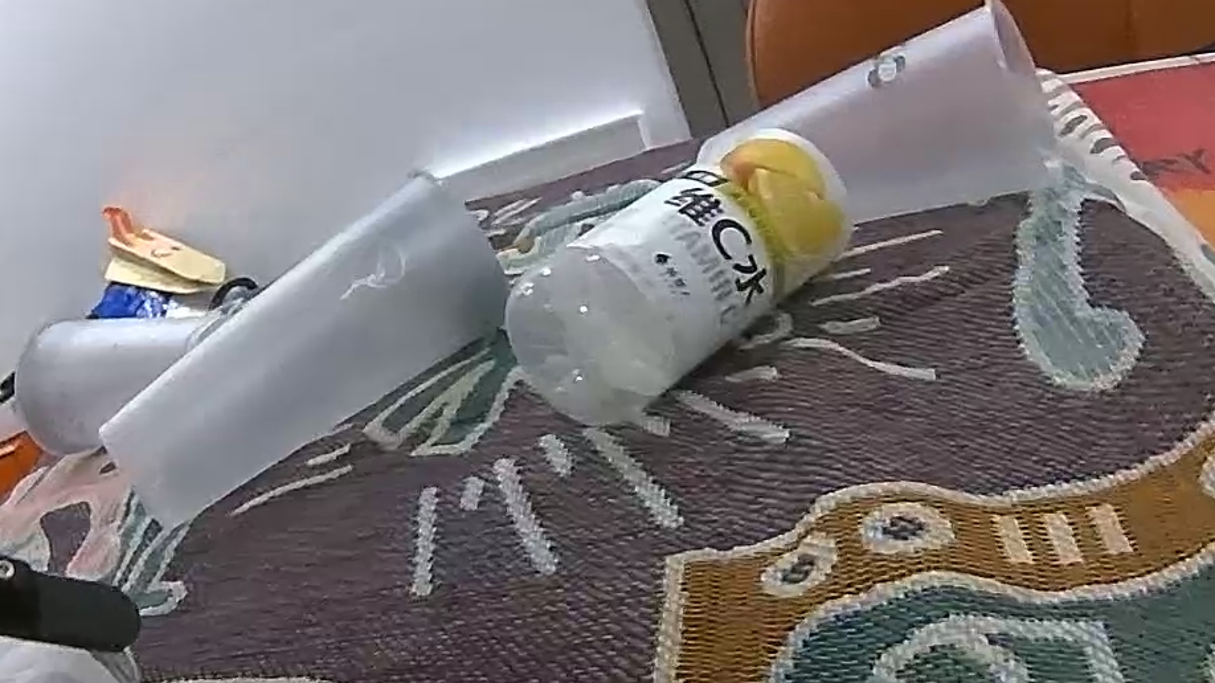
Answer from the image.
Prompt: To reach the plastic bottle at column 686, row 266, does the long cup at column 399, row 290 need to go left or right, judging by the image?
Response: right

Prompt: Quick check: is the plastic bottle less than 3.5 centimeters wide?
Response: no

